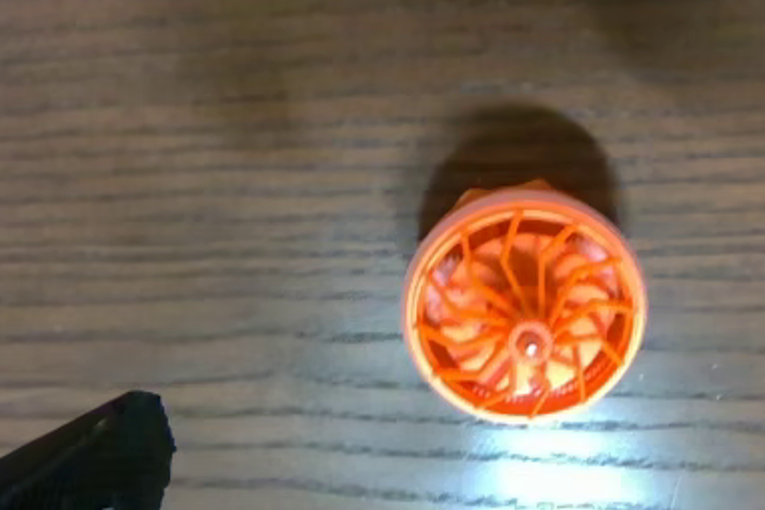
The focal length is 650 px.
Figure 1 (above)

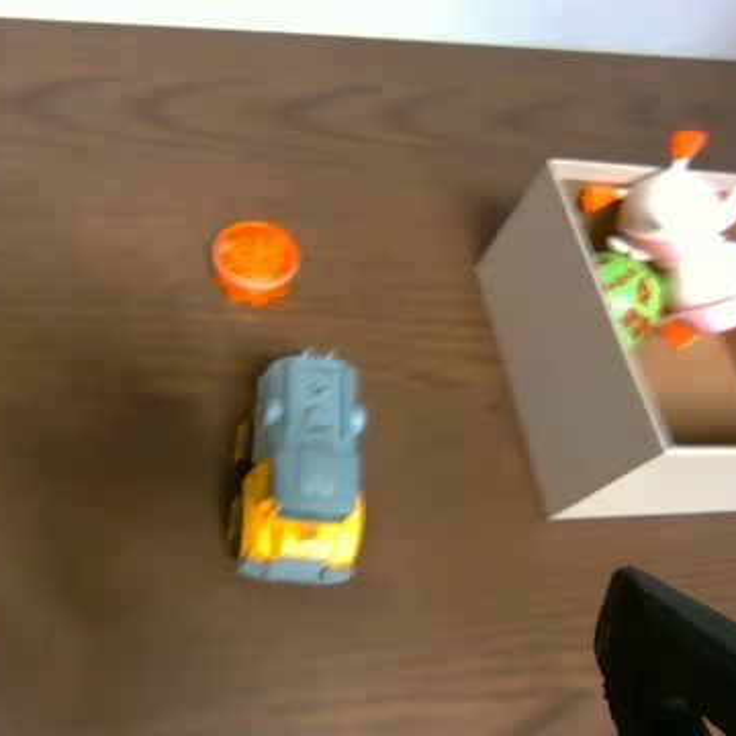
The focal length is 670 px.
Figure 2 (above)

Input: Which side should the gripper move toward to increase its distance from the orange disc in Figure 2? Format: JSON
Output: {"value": "right"}
